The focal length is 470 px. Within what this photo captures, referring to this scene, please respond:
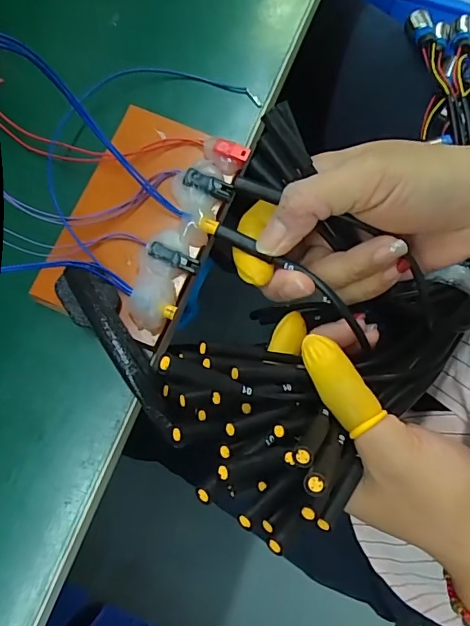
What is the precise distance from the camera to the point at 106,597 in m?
0.85

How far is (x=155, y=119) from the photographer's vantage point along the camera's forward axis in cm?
26.3

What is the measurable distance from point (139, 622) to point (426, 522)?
0.83 meters

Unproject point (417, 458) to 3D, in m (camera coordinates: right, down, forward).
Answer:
(0.078, 0.062, 0.202)

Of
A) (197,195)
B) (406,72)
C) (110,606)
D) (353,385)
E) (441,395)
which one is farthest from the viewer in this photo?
(110,606)

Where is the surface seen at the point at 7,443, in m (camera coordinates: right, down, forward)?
(-0.114, 0.066, 0.237)

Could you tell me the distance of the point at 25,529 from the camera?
9.01 inches

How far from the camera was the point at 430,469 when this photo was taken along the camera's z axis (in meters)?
0.20

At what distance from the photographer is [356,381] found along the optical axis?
220 millimetres

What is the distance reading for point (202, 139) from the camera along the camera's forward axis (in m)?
0.26

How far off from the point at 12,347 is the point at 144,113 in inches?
5.75

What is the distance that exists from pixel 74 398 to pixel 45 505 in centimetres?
5.2

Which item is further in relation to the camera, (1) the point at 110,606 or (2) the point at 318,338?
(1) the point at 110,606

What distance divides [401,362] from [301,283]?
0.269ft

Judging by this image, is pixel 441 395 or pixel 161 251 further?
pixel 441 395

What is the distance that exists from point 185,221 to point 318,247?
0.07 metres

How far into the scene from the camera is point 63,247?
0.24 metres

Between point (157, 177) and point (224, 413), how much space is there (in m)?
0.13

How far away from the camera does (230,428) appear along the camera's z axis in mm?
204

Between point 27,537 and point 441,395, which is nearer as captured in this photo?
point 27,537

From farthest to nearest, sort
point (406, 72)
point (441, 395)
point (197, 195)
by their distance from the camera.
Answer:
point (406, 72)
point (441, 395)
point (197, 195)

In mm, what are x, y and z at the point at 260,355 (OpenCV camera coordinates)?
(13, 21, 236)

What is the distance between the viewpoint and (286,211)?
0.22 metres
